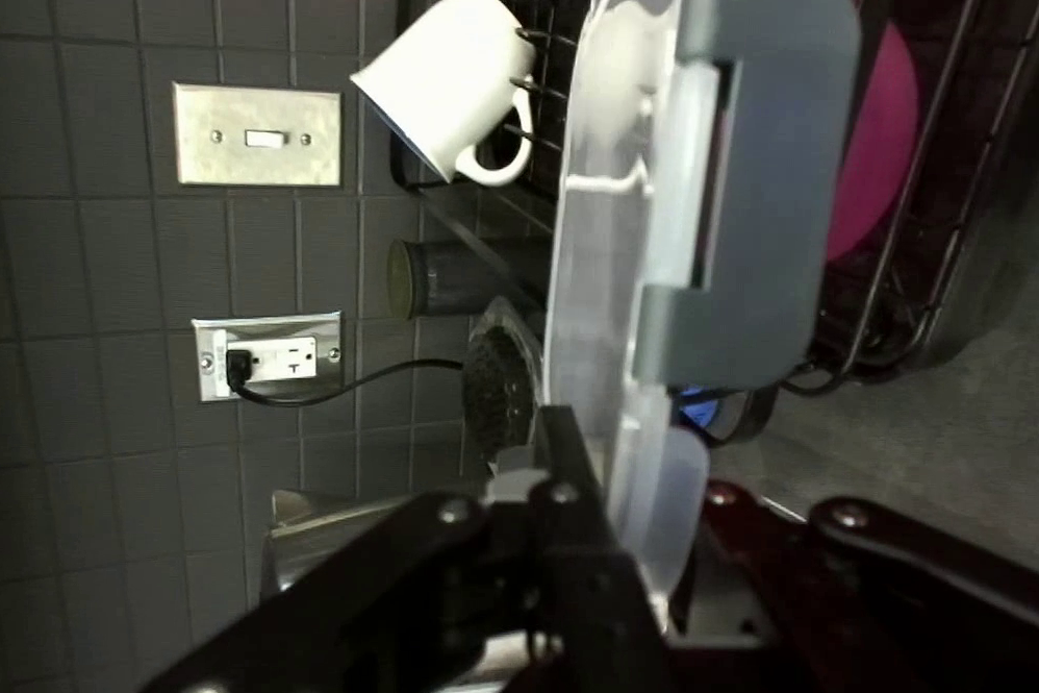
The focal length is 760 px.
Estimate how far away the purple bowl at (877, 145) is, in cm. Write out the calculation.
True size ~ 6.2 cm
Edge pixels: (853, 251), (909, 49)
Apparent size = sqrt((909 - 853)**2 + (251 - 49)**2) = 210 px
Distance = focal length * true size / apparent size = 760 * 6.2 / 210 = 22.4 cm
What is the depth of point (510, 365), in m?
0.387
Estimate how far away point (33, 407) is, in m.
0.559
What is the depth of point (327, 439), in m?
0.649
